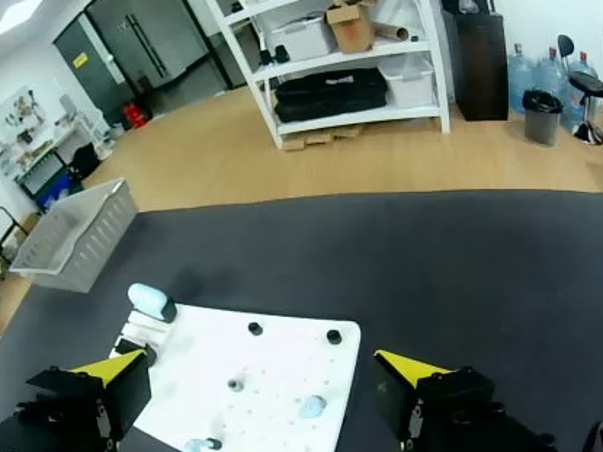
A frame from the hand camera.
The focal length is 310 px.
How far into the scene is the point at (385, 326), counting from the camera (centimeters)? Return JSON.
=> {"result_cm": 26.4}
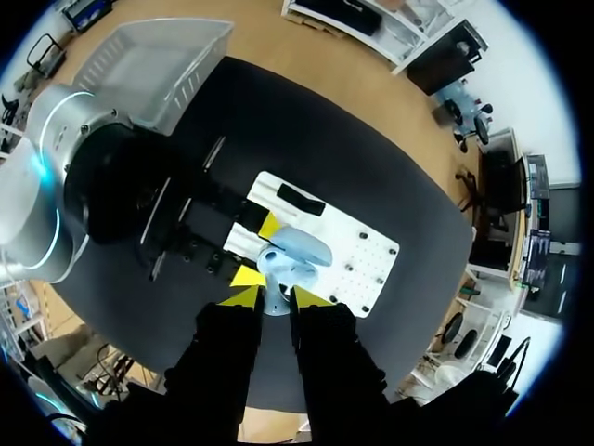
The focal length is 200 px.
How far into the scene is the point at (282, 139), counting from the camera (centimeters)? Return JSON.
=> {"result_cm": 29.8}
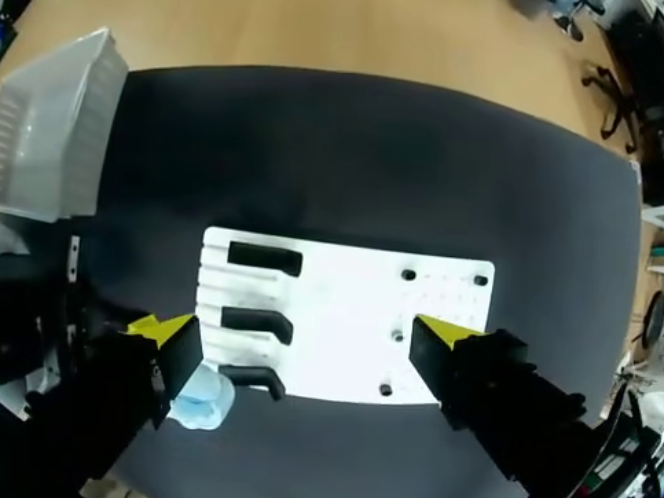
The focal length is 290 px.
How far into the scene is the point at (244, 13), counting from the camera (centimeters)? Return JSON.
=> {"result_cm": 100.5}
